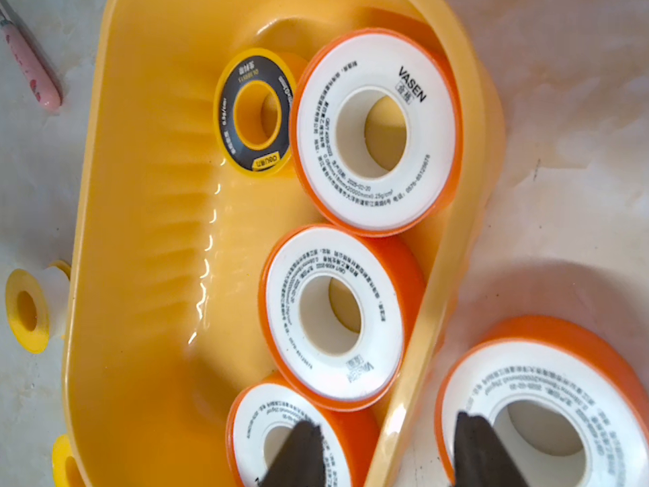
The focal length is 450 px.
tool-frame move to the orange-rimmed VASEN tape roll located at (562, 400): right 5.5 cm, down 3.5 cm and forward 4.0 cm
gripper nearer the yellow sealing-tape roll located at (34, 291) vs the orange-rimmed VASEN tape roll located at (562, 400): orange-rimmed VASEN tape roll
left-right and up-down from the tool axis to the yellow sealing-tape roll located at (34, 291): left 25.1 cm and down 11.5 cm
